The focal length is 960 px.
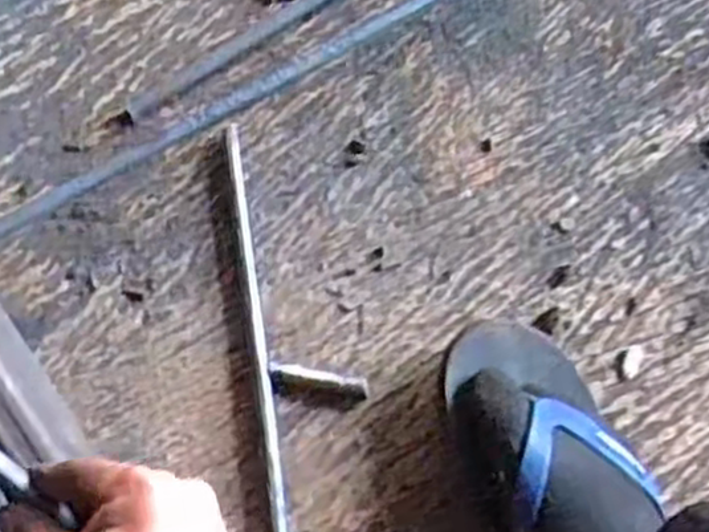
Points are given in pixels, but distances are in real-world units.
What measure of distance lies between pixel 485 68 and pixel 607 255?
0.517 feet

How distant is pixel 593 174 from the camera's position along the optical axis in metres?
0.664

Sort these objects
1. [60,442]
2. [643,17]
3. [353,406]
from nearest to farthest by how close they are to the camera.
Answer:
[60,442]
[353,406]
[643,17]

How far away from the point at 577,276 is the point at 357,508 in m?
0.210

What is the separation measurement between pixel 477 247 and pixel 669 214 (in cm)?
13.3

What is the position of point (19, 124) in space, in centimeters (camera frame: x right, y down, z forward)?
(-23.6, -10.0, 66.3)

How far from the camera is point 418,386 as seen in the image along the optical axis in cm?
62.3

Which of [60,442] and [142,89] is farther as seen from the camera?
[142,89]

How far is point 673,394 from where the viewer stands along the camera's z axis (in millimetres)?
629

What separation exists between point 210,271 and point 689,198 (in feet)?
1.082

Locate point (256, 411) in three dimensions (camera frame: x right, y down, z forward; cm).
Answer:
(-6.3, 9.3, 61.3)

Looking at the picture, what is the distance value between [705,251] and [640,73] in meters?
0.135

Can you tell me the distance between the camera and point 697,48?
693 mm

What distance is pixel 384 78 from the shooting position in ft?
2.232

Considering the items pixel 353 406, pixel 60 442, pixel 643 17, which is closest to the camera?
pixel 60 442

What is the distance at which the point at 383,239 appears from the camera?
2.125 feet

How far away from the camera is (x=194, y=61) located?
679 mm

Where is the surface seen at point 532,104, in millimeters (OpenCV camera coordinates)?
(125, -114, 677)

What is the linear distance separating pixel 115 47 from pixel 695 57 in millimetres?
415

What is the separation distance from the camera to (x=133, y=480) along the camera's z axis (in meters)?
0.378

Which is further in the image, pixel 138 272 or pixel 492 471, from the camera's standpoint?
pixel 138 272

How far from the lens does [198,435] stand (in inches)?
24.04

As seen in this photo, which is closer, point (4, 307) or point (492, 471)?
point (492, 471)
